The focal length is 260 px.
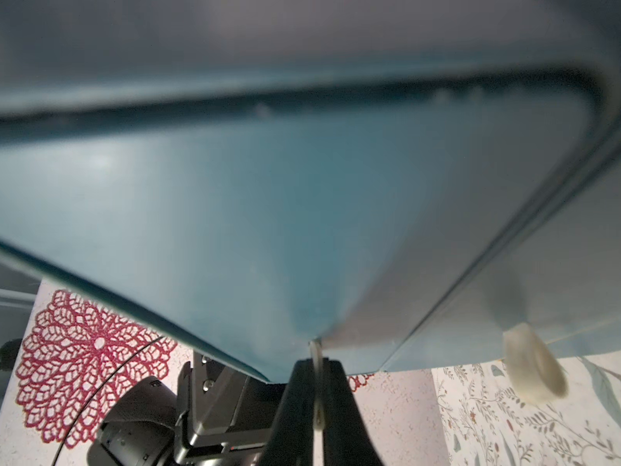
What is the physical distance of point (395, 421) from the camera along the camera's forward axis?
54.7 centimetres

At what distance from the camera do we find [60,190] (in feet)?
0.123

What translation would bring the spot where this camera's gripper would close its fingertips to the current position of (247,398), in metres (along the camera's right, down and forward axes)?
(-0.047, 0.057, 0.087)

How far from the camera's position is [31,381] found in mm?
620

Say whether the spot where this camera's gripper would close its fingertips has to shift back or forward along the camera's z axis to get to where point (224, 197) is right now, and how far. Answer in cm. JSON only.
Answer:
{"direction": "back", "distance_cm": 5.8}

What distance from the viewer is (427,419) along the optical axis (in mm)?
541

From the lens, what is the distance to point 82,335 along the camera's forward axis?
25.58 inches

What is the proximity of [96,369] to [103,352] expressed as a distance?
3.5 cm

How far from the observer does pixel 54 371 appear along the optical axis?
0.624m

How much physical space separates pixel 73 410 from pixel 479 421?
0.796 metres

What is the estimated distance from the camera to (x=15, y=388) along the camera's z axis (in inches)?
24.26

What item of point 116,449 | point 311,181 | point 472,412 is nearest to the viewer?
point 311,181

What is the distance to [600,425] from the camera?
18.0cm

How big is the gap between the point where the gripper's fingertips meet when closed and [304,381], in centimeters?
1.6

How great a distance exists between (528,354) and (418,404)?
0.576 meters

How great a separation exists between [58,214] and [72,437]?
82.2 cm

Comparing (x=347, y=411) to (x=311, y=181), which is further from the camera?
(x=347, y=411)

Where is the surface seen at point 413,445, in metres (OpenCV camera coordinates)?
(0.211, 0.402, 0.530)

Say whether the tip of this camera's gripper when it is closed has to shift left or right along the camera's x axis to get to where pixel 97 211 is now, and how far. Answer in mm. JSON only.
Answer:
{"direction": "left", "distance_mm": 35}

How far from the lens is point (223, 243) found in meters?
0.045

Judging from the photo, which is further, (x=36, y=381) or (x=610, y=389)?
(x=36, y=381)

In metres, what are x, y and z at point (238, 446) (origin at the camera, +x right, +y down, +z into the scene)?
(-0.051, 0.140, 0.187)

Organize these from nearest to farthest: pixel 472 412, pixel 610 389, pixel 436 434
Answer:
1. pixel 610 389
2. pixel 472 412
3. pixel 436 434

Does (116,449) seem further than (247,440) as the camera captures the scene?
Yes

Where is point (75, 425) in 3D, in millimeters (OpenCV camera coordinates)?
(-508, 388, 584)

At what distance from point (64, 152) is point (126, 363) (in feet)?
2.504

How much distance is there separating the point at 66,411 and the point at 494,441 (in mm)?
820
